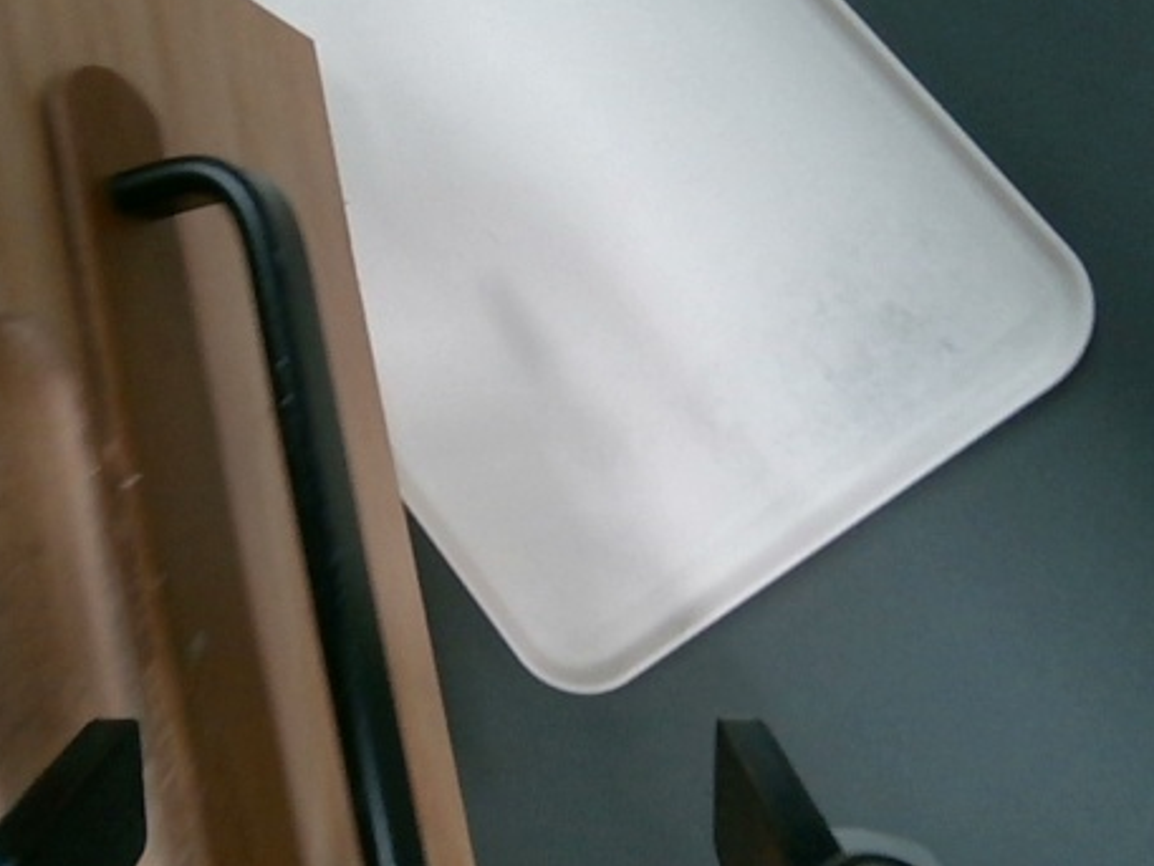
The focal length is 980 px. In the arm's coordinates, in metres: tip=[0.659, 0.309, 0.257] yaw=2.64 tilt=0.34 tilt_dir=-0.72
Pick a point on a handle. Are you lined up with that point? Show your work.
Handle: pixel (321, 531)
Going straight down, the gripper lands at: (418, 738)
Error right in the image ≈ -0.016 m
Error up in the image ≈ 0.033 m
Image right, in the arm's axes = (cos(yaw), sin(yaw)) = (cos(2.64), sin(2.64)) = (-0.877, 0.481)
Image up, in the arm's axes = (-sin(yaw), cos(yaw)) = (-0.481, -0.877)
Move = error right × image right + error up × image up = -0.016 × (-0.877, 0.481) + 0.033 × (-0.481, -0.877) = (-0.002, -0.037) m
New position = tip + move = (0.659, 0.309) + (-0.002, -0.037) = (0.657, 0.272) m
Length of the move = √((-0.002)² + (-0.037)²) = 0.037 m
Lined up (within 0.02 m)? 0.037 ≥ 0.02, so no
